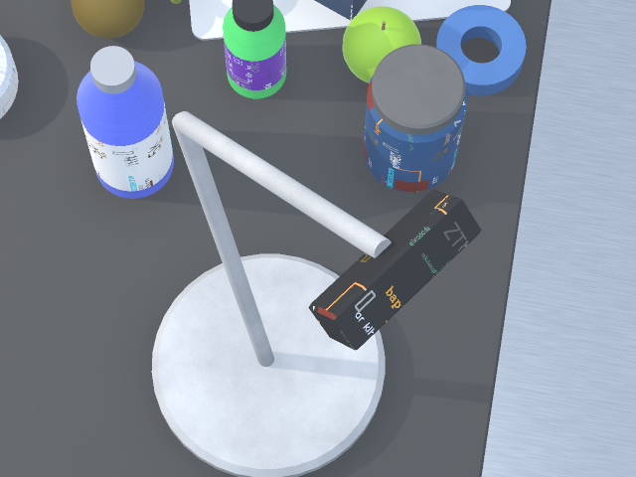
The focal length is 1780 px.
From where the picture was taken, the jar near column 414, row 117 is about 4.1 ft away.
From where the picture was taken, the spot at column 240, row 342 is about 4.2 ft away.
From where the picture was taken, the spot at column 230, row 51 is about 4.3 ft away.
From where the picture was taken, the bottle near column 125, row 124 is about 4.0 ft away.
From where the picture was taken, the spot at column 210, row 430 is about 4.1 ft away.
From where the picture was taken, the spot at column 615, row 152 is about 6.9 ft away.
